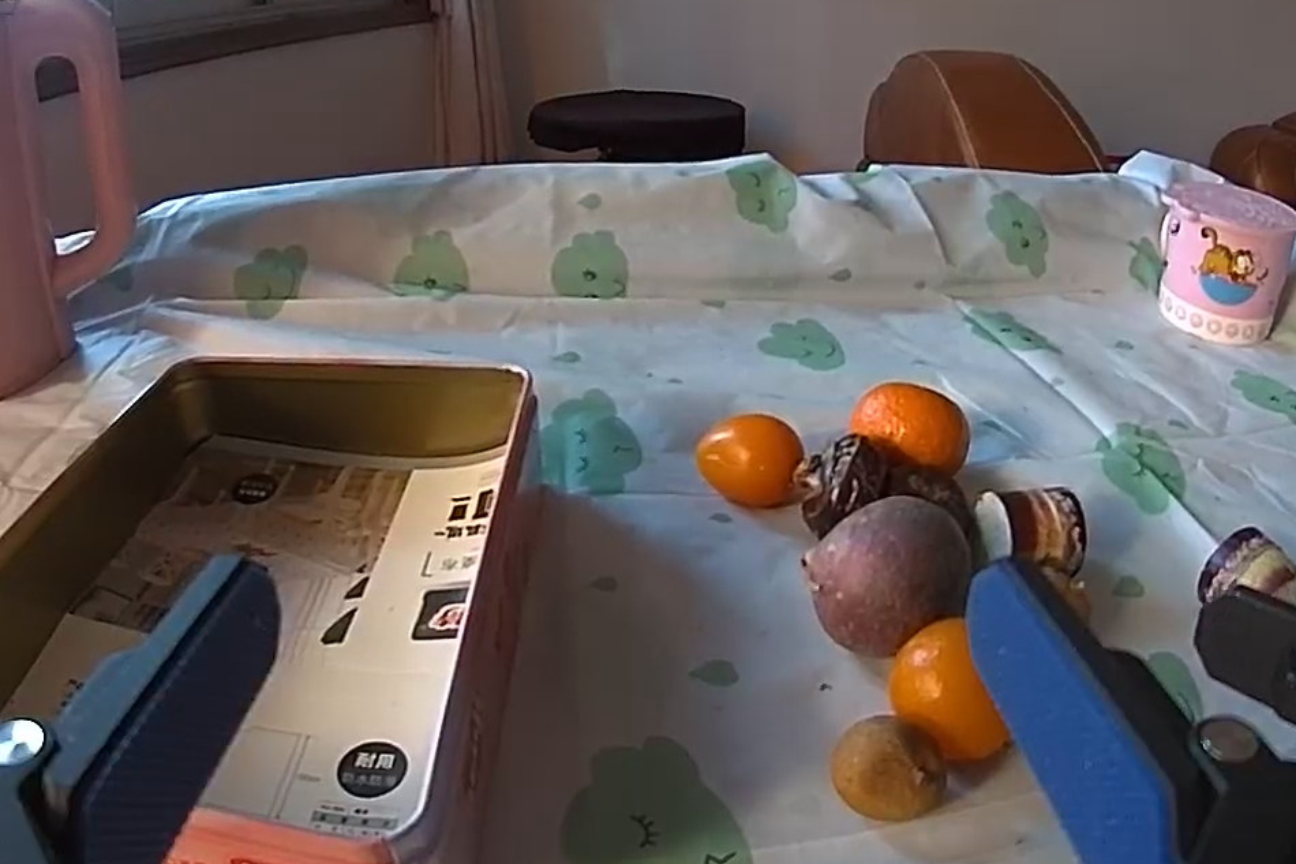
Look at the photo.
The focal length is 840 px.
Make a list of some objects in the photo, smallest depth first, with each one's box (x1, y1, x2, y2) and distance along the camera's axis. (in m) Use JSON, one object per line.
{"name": "small brown fruit", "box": [829, 715, 947, 823], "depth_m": 0.170}
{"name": "orange fruit", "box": [887, 618, 1010, 762], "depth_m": 0.183}
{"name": "small brown fruit", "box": [802, 495, 971, 658], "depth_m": 0.209}
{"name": "dark dried fruit", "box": [795, 434, 977, 547], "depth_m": 0.269}
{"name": "orange fruit", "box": [850, 382, 970, 475], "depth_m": 0.290}
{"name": "orange fruit", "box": [694, 414, 805, 508], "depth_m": 0.294}
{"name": "brown leather sofa", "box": [864, 51, 1110, 173], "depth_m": 1.512}
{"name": "black round stool", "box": [528, 89, 746, 162], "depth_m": 2.139}

